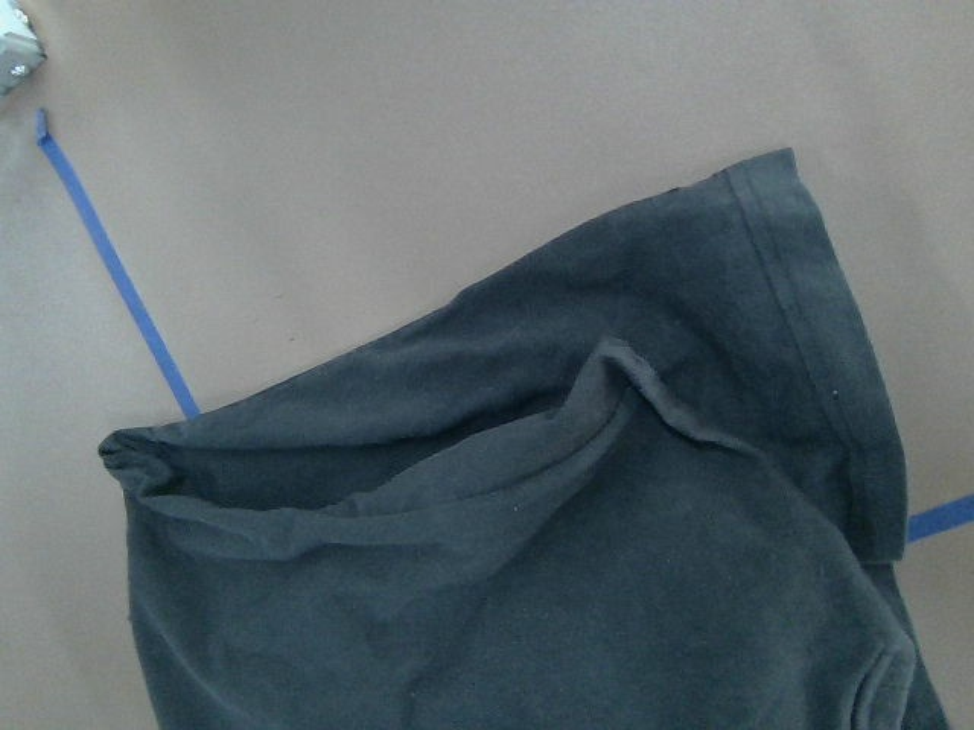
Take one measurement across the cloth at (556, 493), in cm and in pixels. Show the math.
Actual size ≈ 38.0 cm
Edge pixels: (129, 573), (896, 431)
Size in the image = √((896 - 129)² + (573 - 431)²) = 780 px
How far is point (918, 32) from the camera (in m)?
0.24
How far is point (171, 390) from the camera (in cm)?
36.6
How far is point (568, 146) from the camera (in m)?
0.29
